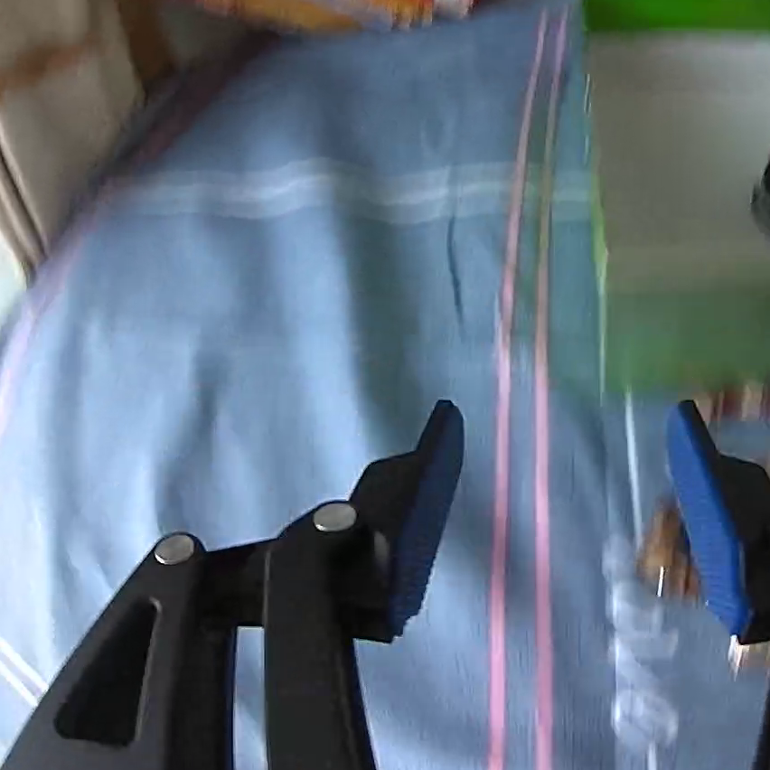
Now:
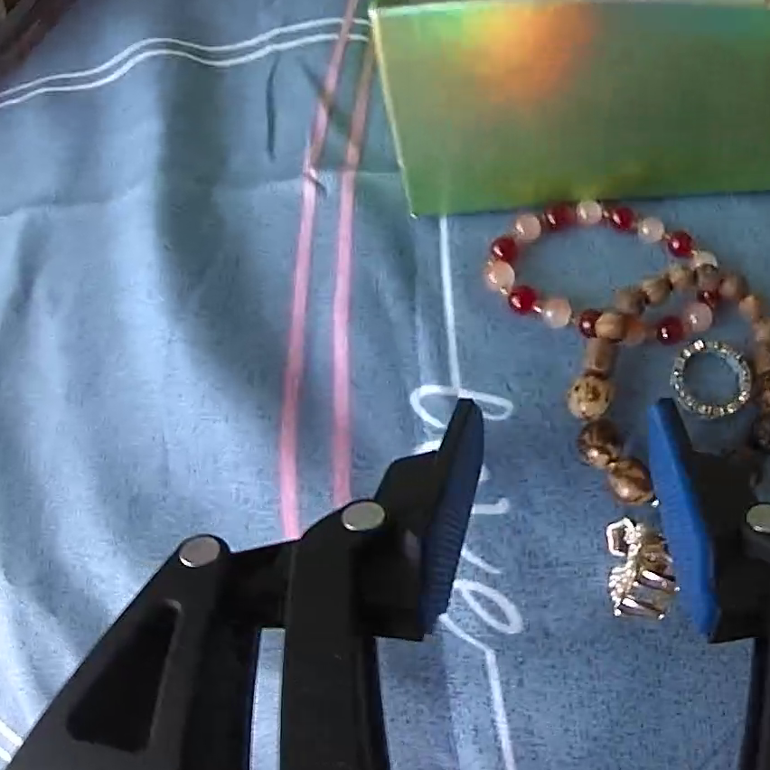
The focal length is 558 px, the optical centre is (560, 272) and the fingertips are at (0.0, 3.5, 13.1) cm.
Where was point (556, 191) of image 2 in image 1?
[721, 371]
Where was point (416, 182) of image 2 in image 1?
[608, 371]
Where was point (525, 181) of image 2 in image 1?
[696, 364]
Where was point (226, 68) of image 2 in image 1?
[401, 219]
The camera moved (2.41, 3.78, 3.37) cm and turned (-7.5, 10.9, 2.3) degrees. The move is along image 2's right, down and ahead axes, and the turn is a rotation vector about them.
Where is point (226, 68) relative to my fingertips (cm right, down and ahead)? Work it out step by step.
In image 1: (401, 219)
Lens distortion: too large to triangulate
Estimated depth ≈ 21.1 cm
Right of the camera ≈ -15.5 cm
Down from the camera ≈ -9.4 cm
Offset = (right, down, depth) − fingertips = (-15.5, -9.4, 21.1) − (0.0, 3.5, 13.1) = (-15.5, -12.9, 8.0) cm
Would the fingertips close on that exact spot? no
